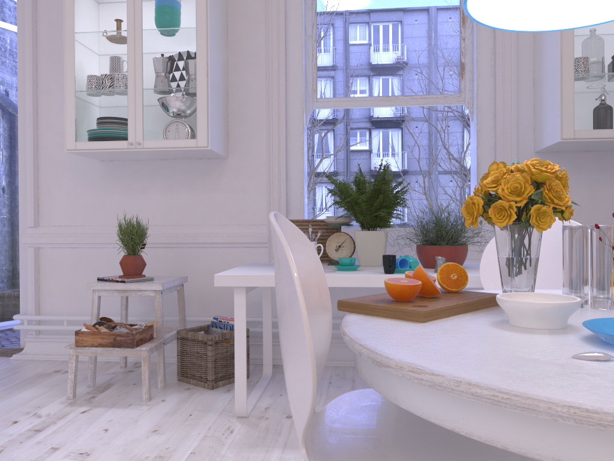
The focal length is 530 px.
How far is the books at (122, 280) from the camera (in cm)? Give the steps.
Opposite edges: (97, 280), (154, 279)
Actual span ~ 30.4 cm
Span in the image = sqrt((154 - 97)**2 + (280 - 279)**2) = 57 px
Depth = focal length * actual span / span in the image = 530 * 30.4 / 57 = 282.7 cm
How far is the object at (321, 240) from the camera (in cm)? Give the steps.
Opposite edges: (294, 219), (327, 263)
Actual span ~ 30.1 cm
Span in the image = sqrt((327 - 294)**2 + (263 - 219)**2) = 55 px
Depth = focal length * actual span / span in the image = 530 * 30.1 / 55 = 290.1 cm
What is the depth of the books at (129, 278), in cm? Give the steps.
Opposite edges: (97, 279), (154, 278)
Actual span ~ 30.4 cm
Span in the image = sqrt((154 - 97)**2 + (279 - 278)**2) = 57 px
Depth = focal length * actual span / span in the image = 530 * 30.4 / 57 = 282.7 cm
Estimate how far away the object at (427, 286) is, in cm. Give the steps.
Opposite edges: (385, 288), (468, 276)
Actual span ~ 19.5 cm
Span in the image = sqrt((468 - 385)**2 + (288 - 276)**2) = 84 px
Depth = focal length * actual span / span in the image = 530 * 19.5 / 84 = 123.0 cm
